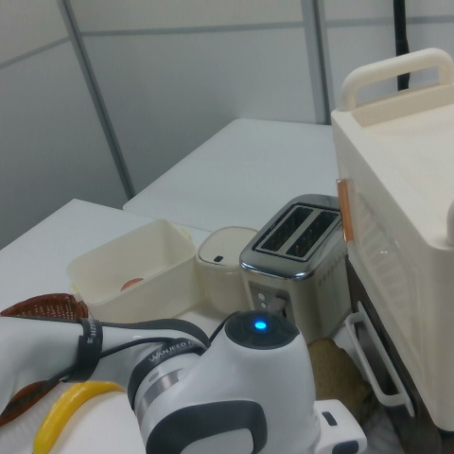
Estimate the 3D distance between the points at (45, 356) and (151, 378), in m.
0.10
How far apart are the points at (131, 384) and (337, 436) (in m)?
0.22
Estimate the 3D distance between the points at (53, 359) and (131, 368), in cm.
8.2
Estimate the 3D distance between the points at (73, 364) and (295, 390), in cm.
22.2
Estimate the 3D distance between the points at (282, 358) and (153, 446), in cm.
14.1
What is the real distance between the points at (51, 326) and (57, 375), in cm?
5.4
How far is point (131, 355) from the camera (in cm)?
60.3
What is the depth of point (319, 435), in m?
0.59
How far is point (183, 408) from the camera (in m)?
0.51
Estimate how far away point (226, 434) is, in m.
0.51
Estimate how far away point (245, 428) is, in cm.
51.8
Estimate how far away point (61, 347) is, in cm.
56.3
